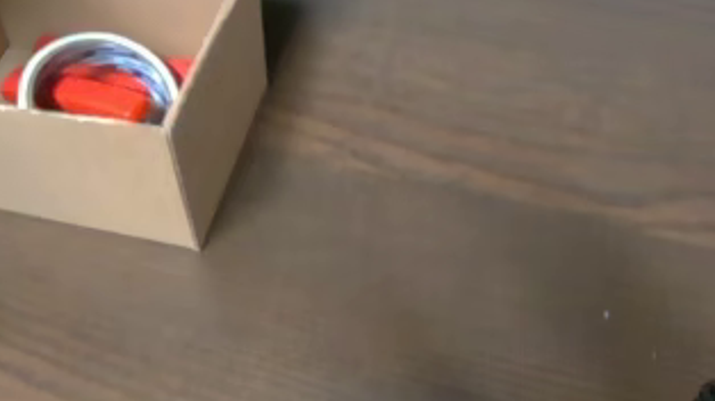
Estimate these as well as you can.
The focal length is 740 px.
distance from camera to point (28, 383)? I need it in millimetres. 355
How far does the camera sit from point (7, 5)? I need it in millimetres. 456
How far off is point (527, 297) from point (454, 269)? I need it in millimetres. 40
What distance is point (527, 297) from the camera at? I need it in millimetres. 391
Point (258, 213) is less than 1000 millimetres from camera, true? Yes.
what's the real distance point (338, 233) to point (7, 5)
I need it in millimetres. 259
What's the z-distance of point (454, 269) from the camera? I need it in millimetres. 401
